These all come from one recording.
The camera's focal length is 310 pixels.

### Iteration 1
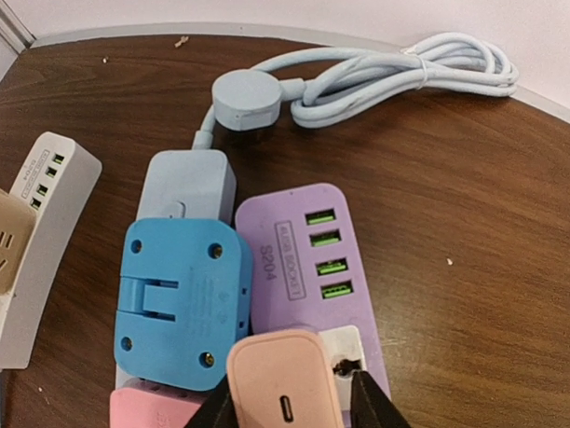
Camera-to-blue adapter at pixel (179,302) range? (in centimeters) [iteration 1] 10.8 centimeters
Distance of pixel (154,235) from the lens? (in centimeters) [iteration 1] 11.8 centimeters

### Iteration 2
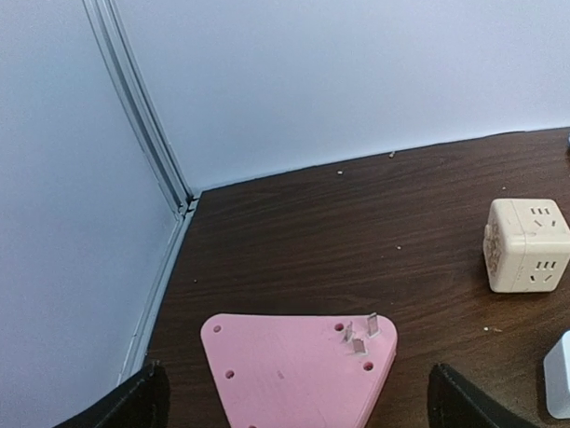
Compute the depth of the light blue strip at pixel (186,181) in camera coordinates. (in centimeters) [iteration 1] 14.6 centimeters
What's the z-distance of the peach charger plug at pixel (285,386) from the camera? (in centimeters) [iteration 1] 7.3 centimeters
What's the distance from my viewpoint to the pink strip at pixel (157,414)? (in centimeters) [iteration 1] 9.6 centimeters
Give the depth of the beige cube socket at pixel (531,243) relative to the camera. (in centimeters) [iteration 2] 16.4 centimeters
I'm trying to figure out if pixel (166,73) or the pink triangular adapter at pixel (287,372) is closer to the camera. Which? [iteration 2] The pink triangular adapter at pixel (287,372)
